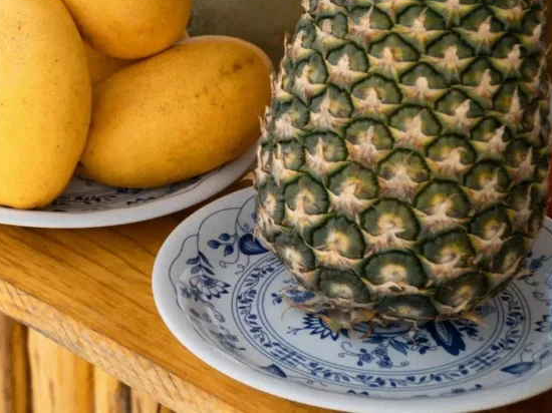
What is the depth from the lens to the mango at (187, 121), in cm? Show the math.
Opposite edges: (80, 161), (272, 70)
True size across the line of sight ≈ 11.4 cm
Size in pixels = √((272 - 80)² + (161 - 70)²) = 212 px
Focal length ≈ 2510 px
Depth = focal length · true size / size in pixels = 2510 · 11.4 / 212 = 135.0 cm
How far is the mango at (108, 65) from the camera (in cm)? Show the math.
Opposite edges: (85, 43), (108, 77)
True size across the line of sight ≈ 2.3 cm
Size in pixels = √((108 - 85)² + (77 - 43)²) = 41 px
Depth = focal length · true size / size in pixels = 2510 · 2.3 / 41 = 140.8 cm
